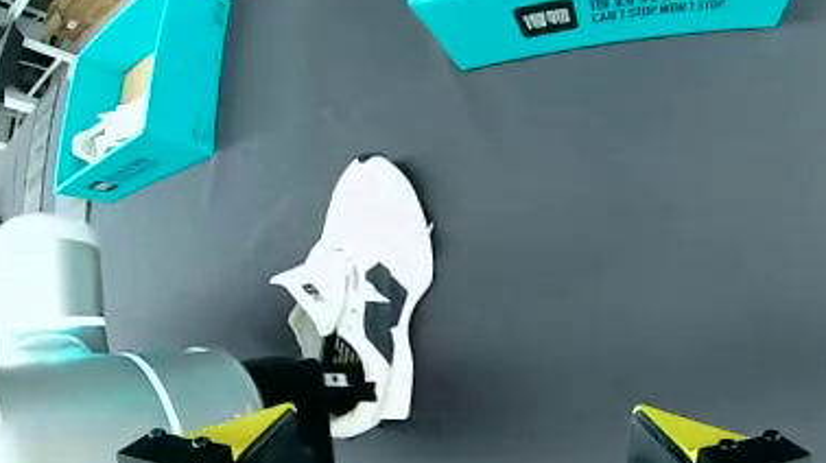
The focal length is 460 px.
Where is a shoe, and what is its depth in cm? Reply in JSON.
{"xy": [357, 289], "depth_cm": 43.7}
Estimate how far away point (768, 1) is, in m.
0.335
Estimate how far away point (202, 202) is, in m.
0.611
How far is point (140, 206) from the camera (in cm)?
67.3
